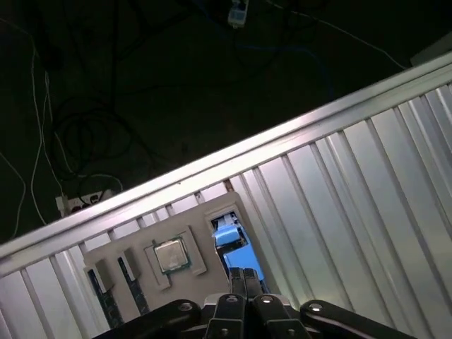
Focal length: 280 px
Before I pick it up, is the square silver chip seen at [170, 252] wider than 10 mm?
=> Yes
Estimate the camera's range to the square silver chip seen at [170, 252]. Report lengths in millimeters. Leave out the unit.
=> 330
